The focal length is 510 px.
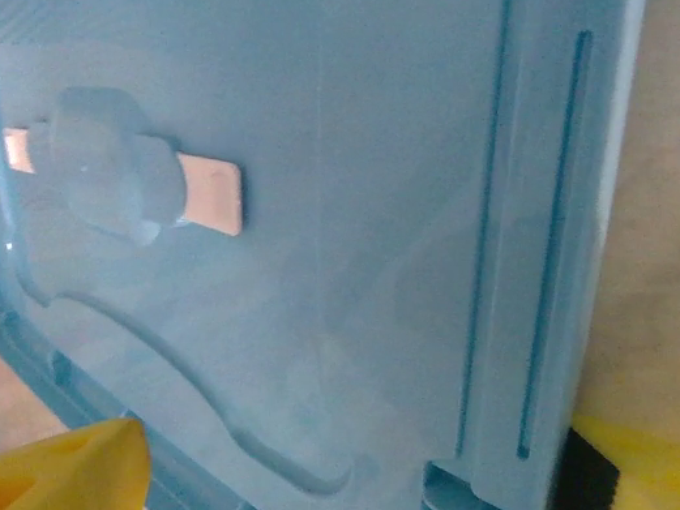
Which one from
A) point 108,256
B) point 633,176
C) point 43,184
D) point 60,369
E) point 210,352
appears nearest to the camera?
point 633,176

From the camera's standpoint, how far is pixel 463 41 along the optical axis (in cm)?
8.3

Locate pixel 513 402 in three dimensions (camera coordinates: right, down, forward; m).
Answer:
(0.031, 0.026, 0.092)

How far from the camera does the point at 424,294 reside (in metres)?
0.101

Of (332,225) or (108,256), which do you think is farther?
(108,256)

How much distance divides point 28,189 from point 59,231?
0.031 m

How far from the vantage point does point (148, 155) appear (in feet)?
0.512

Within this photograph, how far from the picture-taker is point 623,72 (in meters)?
0.070

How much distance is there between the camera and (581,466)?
80 millimetres

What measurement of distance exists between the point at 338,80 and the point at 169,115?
64 millimetres

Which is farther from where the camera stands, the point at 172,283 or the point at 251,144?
the point at 172,283

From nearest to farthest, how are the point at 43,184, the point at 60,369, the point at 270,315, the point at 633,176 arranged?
1. the point at 633,176
2. the point at 270,315
3. the point at 43,184
4. the point at 60,369

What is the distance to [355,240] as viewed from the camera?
0.109m

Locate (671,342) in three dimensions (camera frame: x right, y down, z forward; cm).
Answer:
(5.2, 1.4, 8.0)

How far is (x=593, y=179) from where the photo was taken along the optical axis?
0.074 m

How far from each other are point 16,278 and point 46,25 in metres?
0.152

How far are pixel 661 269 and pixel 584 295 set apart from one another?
1.2cm

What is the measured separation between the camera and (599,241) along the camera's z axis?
0.077m

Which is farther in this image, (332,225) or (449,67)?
(332,225)

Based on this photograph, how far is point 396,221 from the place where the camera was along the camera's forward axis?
10.1cm

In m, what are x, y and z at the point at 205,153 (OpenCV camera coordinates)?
(-0.036, -0.027, 0.137)

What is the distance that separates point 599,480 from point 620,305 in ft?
0.090

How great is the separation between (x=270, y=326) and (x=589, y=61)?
9.6 cm
